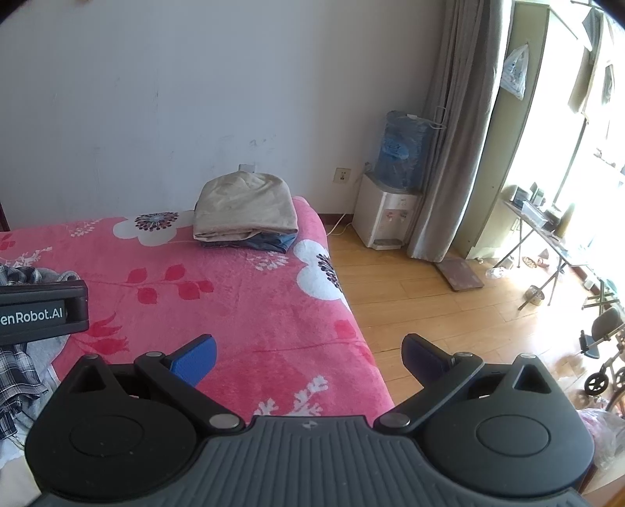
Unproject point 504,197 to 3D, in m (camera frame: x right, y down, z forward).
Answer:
(1.148, -0.414, 1.421)

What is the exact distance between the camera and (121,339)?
397 millimetres

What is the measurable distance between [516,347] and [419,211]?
36.36 inches

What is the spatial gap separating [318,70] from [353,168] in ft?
1.96

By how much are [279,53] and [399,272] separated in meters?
1.27

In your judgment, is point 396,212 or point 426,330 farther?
point 396,212

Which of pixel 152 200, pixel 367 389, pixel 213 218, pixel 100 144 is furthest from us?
pixel 152 200

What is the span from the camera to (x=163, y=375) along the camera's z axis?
7.3 cm

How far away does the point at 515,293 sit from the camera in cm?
156.1

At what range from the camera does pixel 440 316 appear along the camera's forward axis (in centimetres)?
133.3

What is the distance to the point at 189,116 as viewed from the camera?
1138 millimetres

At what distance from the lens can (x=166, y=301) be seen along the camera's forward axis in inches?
18.78

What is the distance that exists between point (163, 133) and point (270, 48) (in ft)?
2.07

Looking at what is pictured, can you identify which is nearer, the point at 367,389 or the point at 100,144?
the point at 367,389

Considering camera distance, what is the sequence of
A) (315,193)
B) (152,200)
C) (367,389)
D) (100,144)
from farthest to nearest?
1. (315,193)
2. (152,200)
3. (100,144)
4. (367,389)

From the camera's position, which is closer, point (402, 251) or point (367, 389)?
point (367, 389)

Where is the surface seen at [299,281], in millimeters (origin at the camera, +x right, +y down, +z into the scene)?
(-23, 29, 566)

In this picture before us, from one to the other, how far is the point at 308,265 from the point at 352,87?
1101 mm

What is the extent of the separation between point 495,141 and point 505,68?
432 mm

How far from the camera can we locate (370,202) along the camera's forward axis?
1.56 m

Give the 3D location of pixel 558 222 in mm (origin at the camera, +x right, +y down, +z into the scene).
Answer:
(1371, -249, 1169)

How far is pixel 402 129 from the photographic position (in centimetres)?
127.4

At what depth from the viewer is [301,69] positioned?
1124 millimetres
